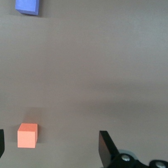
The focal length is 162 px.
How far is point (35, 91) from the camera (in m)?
0.586
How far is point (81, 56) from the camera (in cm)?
56.6
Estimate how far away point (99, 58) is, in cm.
56.9
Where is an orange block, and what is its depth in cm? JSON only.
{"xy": [27, 135], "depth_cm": 55.7}
